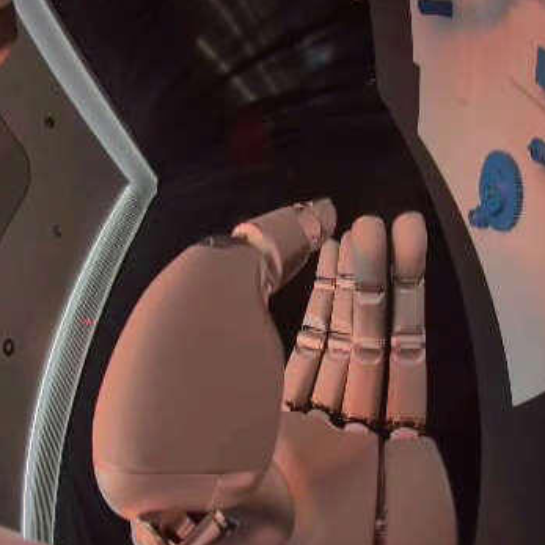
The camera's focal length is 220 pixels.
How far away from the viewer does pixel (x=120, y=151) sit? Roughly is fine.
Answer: 141 cm
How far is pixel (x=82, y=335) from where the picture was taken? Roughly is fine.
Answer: 110 cm
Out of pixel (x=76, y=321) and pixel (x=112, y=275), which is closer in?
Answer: pixel (x=76, y=321)
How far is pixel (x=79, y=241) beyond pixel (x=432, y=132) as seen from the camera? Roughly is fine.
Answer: 86 cm
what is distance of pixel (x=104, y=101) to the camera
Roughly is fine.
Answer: 122 cm
